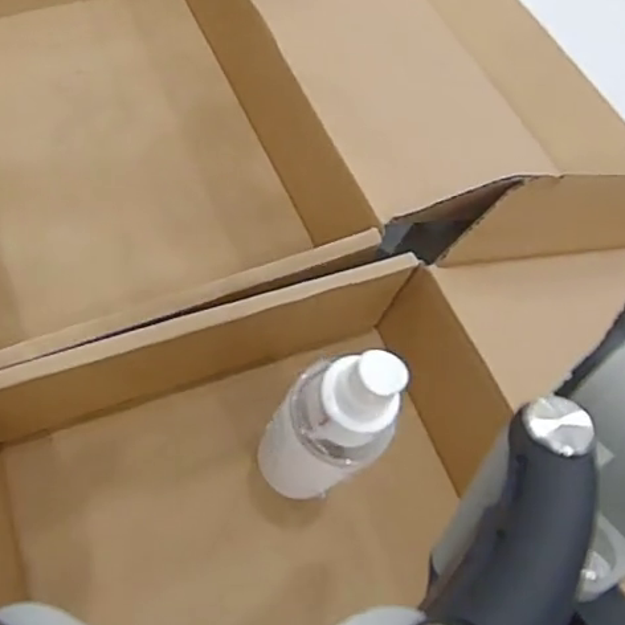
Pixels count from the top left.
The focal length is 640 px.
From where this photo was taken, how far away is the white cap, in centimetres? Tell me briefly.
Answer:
19.9 cm, roughly.
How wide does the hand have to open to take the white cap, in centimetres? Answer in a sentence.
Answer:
My estimate is 2.6 cm.
